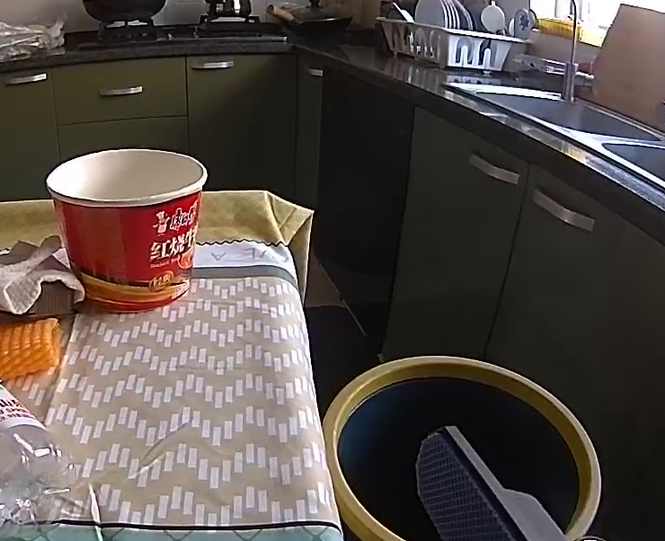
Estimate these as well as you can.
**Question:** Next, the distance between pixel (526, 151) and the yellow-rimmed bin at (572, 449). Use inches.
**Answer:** 20.3

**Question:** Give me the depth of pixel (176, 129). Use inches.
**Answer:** 72.7

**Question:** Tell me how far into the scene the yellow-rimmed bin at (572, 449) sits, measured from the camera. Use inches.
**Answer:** 16.5

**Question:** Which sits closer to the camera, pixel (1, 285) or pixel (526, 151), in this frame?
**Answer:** pixel (1, 285)

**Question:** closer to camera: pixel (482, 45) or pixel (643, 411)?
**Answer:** pixel (643, 411)

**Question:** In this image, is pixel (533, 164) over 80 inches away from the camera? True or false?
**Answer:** False

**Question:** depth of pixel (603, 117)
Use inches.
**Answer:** 44.0

